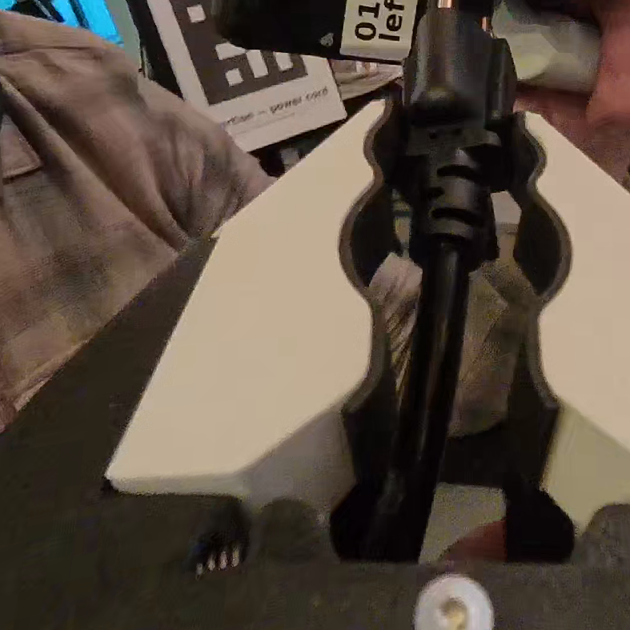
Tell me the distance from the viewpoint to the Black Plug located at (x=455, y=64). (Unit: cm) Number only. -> 12.1
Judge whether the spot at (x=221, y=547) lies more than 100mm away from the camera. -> Nope
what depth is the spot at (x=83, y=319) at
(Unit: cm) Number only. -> 37.9
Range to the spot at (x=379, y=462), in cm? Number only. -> 8.3
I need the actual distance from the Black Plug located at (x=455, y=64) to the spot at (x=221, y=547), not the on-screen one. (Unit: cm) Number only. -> 9.4
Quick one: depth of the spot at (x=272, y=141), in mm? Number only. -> 928
